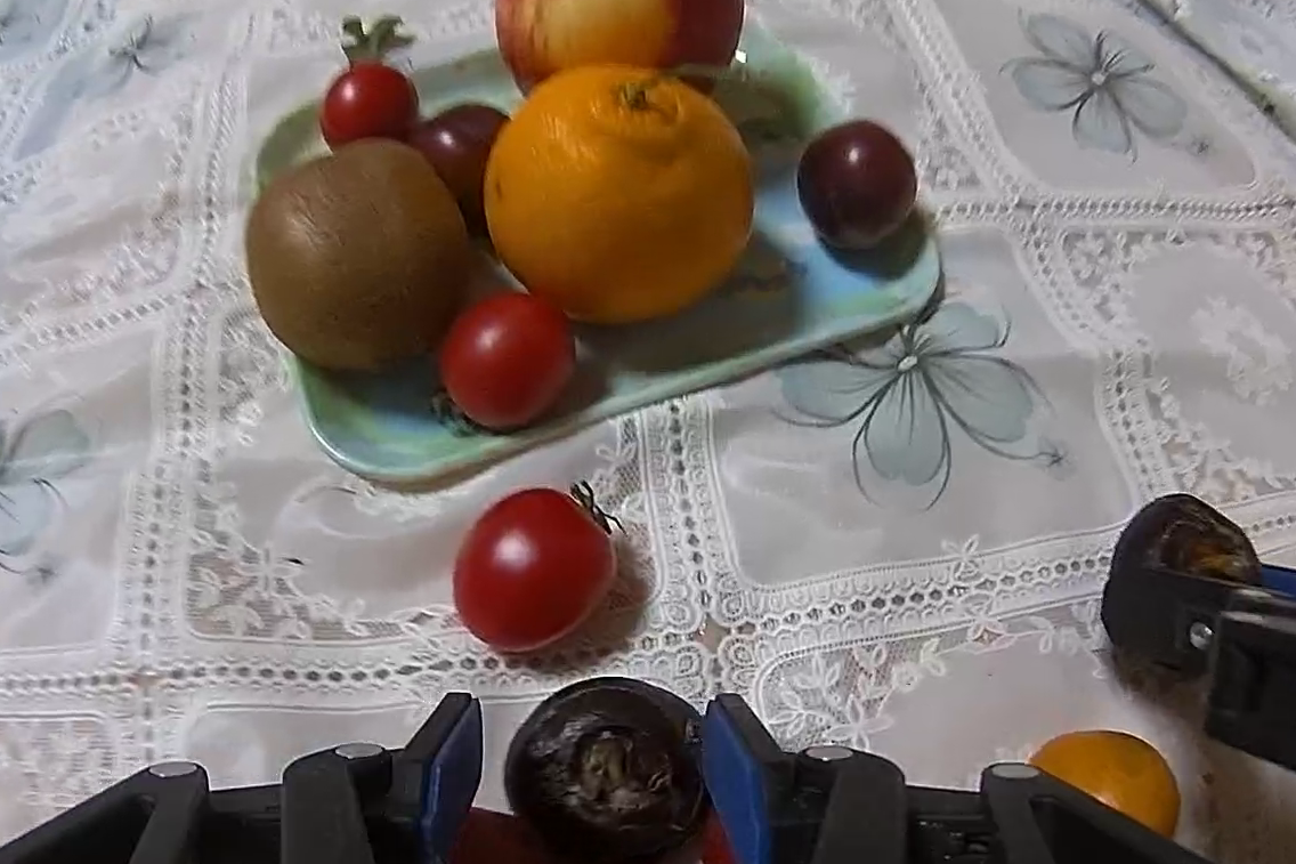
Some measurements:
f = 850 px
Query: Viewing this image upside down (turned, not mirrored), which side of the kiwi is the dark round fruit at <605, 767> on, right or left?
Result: Left
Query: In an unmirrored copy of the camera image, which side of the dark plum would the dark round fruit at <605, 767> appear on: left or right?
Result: Left
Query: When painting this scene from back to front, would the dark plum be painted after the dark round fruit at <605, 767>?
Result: No
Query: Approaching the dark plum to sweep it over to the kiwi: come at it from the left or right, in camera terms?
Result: Right
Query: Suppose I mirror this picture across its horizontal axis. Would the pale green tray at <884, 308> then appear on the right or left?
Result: Right
